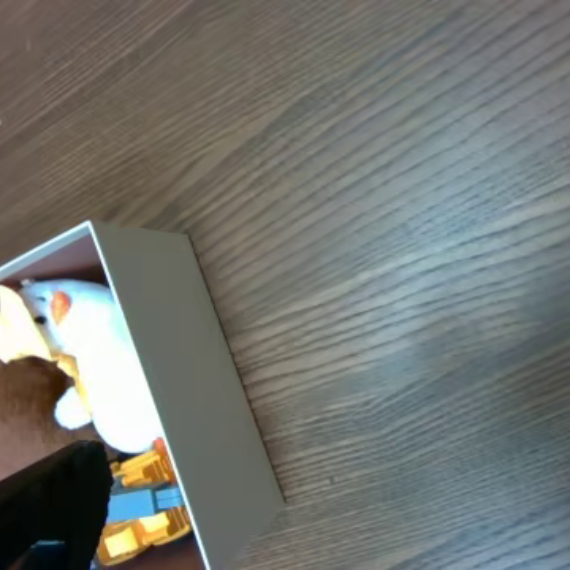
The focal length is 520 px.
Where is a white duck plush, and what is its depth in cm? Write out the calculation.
Pixel: (72, 306)
Edges: (61, 280), (117, 448)
Size in the image = √((117 - 61)² + (448 - 280)²) = 177 px
Real size ≈ 10.7 cm
Distance = focal length · real size / size in the image = 520 · 10.7 / 177 = 31.4 cm
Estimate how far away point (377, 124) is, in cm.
31.8
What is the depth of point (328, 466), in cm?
32.6
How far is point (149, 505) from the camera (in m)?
0.26
